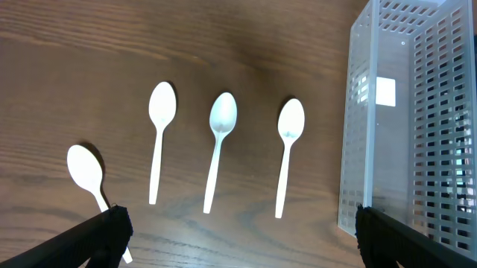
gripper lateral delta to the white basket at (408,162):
Right by 10 inches.
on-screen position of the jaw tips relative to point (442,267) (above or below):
Above.
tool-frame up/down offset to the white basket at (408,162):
Down by 5 inches.
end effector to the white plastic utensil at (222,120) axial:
10 inches.
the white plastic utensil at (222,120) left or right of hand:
Left.
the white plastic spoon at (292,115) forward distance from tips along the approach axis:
10 inches.
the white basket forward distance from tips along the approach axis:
9 inches.
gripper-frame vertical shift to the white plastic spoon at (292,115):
Down by 2 inches.
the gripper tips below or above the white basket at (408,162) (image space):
Below.
